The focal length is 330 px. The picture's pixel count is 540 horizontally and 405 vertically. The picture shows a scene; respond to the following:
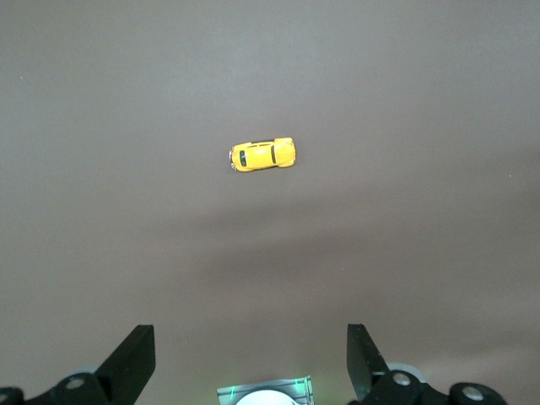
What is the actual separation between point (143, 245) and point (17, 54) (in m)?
0.357

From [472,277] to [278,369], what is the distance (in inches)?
16.77

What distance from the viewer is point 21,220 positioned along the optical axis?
1.854 ft

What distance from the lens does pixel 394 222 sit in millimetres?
597

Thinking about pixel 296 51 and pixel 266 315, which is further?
pixel 266 315

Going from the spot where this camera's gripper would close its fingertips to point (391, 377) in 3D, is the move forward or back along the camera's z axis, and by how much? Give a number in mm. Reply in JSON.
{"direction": "back", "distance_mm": 60}

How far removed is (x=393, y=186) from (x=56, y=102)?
22.93 inches

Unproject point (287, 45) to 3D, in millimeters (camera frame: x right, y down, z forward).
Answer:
(23, -255, 518)

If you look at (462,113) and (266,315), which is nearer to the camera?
(462,113)

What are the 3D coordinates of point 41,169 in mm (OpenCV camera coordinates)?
(-389, -62, 546)

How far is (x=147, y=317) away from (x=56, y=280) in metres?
0.178

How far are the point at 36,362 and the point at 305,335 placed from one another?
52.7 cm

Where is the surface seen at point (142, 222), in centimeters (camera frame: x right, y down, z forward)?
(-23.1, 2.9, 57.7)

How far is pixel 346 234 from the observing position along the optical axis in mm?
599

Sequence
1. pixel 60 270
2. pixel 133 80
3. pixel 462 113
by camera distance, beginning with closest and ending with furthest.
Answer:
pixel 133 80
pixel 462 113
pixel 60 270

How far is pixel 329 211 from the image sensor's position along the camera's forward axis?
58.7 cm

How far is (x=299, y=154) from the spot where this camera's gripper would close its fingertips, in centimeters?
42.8

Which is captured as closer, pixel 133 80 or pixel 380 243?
pixel 133 80

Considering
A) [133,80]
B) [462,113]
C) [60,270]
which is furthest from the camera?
[60,270]

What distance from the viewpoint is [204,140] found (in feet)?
1.797

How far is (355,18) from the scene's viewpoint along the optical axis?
0.512 m

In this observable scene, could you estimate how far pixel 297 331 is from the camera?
643 mm

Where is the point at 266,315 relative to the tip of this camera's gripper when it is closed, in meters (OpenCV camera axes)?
(-0.002, 0.150, 0.467)

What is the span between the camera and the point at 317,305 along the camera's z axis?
0.630 metres

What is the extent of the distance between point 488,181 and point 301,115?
362 mm

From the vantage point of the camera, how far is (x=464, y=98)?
1.802 ft

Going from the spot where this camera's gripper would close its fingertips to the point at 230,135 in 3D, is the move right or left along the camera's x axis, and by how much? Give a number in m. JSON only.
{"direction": "left", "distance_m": 0.060}
